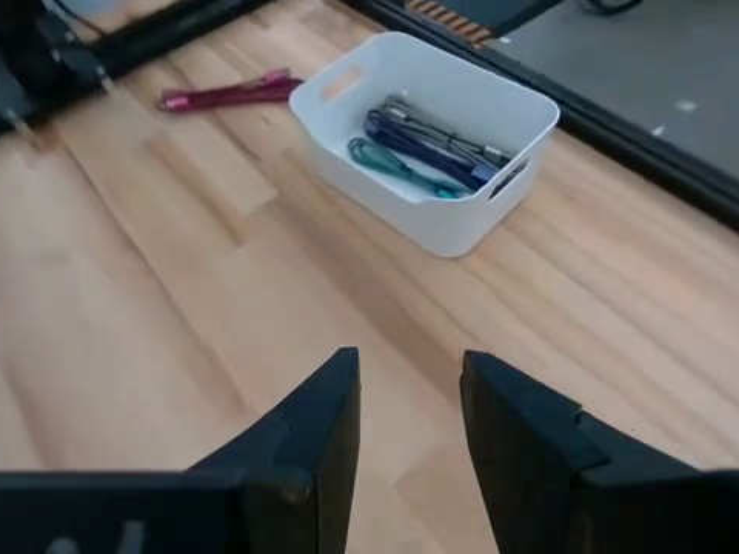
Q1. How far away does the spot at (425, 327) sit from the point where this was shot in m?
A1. 0.387

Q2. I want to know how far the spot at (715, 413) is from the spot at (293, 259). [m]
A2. 0.334

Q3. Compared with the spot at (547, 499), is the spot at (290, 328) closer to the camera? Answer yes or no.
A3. No.

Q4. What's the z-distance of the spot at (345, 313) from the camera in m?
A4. 0.401

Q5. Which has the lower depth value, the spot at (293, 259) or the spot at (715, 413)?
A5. spot at (715, 413)

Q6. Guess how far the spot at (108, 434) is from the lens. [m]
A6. 0.362

